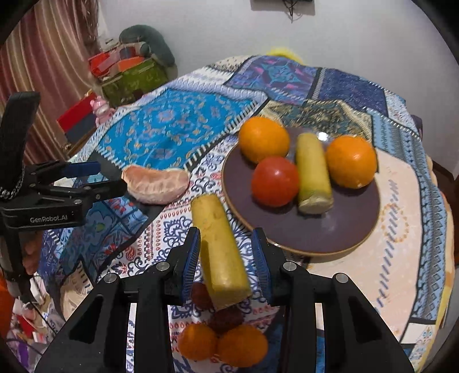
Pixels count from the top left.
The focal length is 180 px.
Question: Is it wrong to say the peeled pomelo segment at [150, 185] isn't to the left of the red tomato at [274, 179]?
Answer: Yes.

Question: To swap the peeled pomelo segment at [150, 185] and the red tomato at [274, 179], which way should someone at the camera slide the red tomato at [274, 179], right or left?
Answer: Left.

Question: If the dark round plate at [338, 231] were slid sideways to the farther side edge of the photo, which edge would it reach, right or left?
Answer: Left.

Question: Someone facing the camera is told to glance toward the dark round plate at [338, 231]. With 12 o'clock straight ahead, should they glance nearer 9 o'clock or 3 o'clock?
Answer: 9 o'clock.

